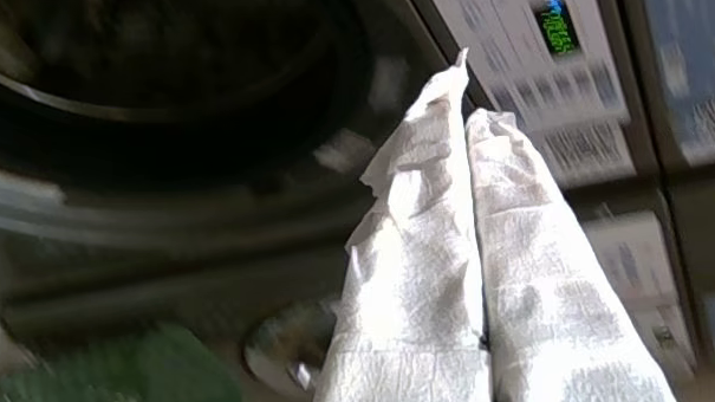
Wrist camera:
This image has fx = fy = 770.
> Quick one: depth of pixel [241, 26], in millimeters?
Around 648mm
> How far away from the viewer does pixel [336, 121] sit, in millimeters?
Around 736mm
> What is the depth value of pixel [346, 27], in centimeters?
Around 60.1cm
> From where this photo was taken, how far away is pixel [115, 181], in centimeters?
Around 84.2cm
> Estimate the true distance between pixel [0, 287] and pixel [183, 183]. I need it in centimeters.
Around 39.8cm
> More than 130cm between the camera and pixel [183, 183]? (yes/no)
No
